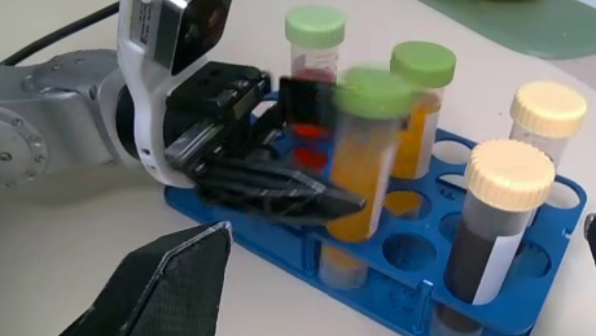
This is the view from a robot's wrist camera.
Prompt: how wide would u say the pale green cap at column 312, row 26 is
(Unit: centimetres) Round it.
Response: about 3 cm

